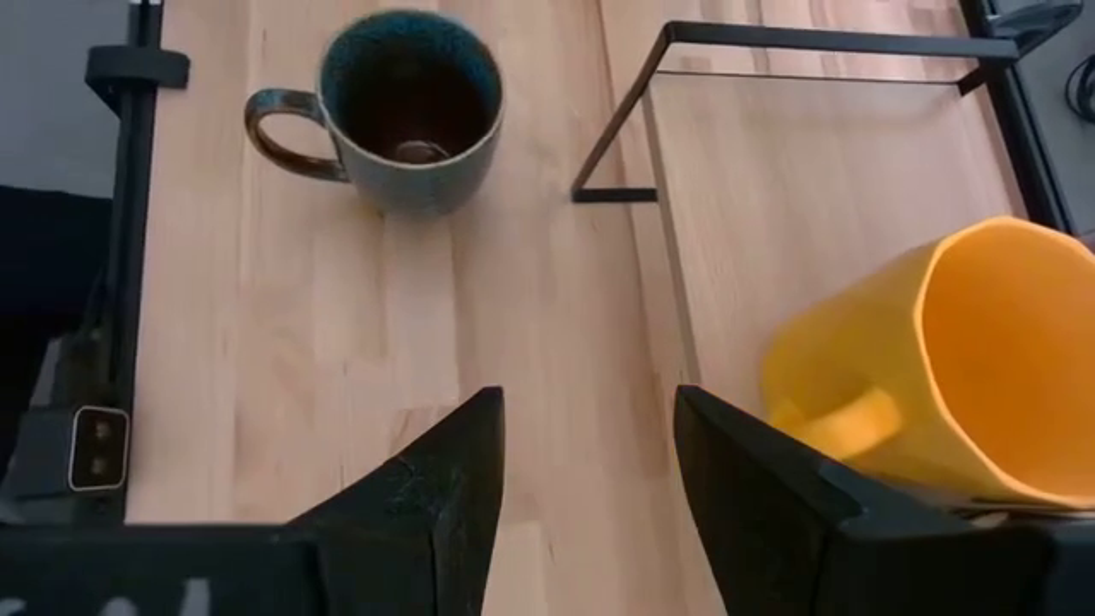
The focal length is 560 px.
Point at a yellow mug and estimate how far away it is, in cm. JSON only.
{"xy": [895, 379], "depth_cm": 16.8}
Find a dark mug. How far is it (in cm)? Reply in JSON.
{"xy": [404, 103], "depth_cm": 35.9}
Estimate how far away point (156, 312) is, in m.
0.35
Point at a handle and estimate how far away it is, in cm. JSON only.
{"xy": [271, 101], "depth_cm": 29.1}
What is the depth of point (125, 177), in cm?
36.6
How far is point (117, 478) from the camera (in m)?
0.30
